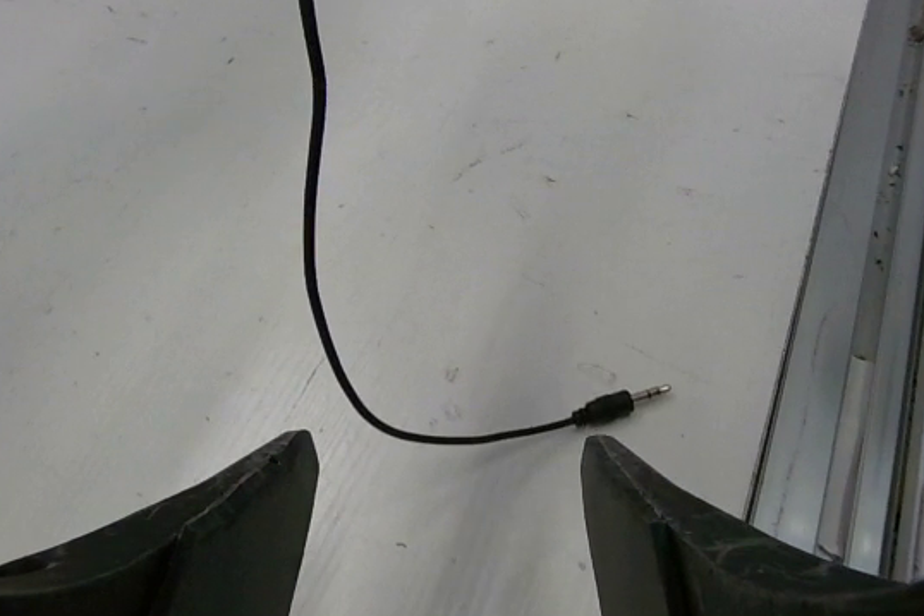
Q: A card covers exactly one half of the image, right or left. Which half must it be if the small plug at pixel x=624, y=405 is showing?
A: left
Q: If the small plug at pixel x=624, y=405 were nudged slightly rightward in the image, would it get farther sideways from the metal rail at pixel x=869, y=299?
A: no
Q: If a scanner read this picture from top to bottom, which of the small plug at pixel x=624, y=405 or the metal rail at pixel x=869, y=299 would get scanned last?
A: the small plug
